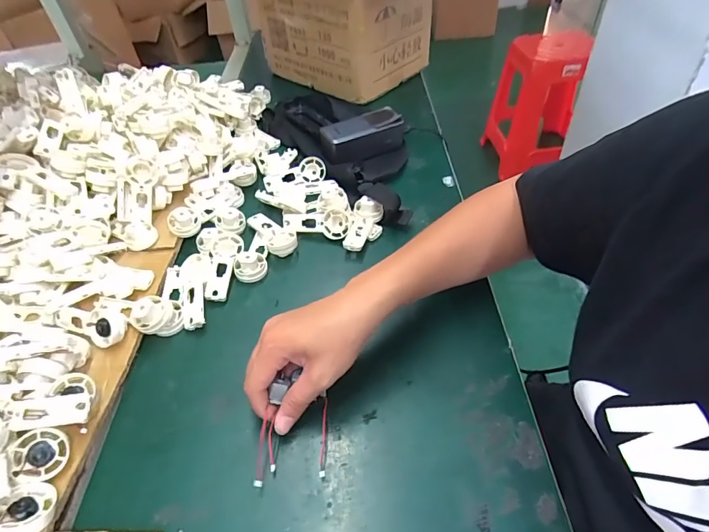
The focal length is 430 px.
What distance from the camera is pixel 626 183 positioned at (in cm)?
36.8

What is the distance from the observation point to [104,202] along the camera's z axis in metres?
0.549

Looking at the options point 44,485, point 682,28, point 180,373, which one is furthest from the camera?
point 682,28

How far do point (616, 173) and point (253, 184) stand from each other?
0.496m

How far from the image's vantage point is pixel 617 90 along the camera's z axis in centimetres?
136.9

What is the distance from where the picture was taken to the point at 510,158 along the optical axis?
77.30 inches

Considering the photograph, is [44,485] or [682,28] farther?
[682,28]

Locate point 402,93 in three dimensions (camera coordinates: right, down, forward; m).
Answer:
(0.101, -0.360, 0.890)

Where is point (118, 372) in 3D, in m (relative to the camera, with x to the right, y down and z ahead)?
(-0.240, 0.108, 0.434)

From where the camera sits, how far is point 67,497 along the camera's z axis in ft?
1.154

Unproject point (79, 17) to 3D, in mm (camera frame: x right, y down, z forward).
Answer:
(-738, -665, 1142)

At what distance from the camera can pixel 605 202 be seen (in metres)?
0.389

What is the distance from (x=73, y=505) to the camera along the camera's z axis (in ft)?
1.175

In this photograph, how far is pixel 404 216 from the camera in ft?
1.911

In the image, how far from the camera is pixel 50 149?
539 mm

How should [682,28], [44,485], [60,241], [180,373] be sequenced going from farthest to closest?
[682,28] → [60,241] → [180,373] → [44,485]

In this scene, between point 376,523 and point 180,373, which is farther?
point 180,373

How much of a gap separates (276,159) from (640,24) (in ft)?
4.193

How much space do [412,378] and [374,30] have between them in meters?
0.645

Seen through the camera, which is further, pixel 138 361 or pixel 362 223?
pixel 362 223

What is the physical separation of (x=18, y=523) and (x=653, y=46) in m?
1.741

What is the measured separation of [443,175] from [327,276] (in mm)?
278

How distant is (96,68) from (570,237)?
1.266 metres
